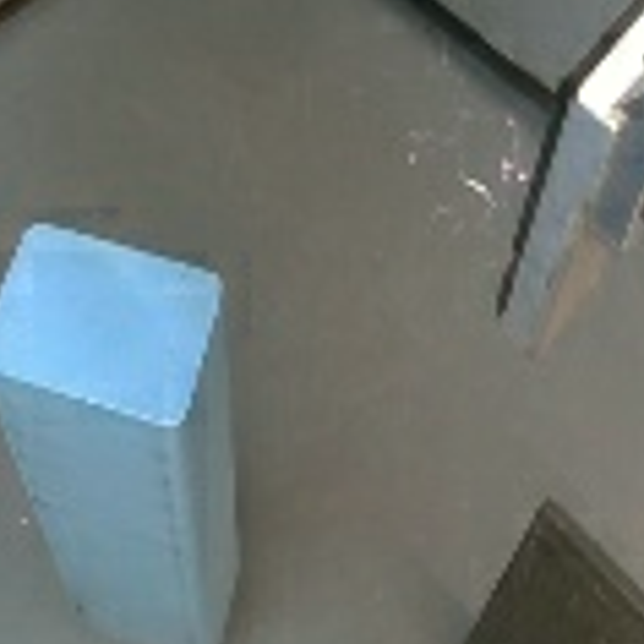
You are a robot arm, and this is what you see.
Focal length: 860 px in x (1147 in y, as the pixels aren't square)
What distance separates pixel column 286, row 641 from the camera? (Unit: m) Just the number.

0.235

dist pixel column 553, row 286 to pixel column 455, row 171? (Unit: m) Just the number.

0.190

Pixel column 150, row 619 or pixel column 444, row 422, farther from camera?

pixel column 444, row 422

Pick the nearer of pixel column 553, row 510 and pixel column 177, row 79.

pixel column 553, row 510

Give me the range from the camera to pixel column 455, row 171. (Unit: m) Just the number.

0.310

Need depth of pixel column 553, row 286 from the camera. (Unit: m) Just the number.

0.124

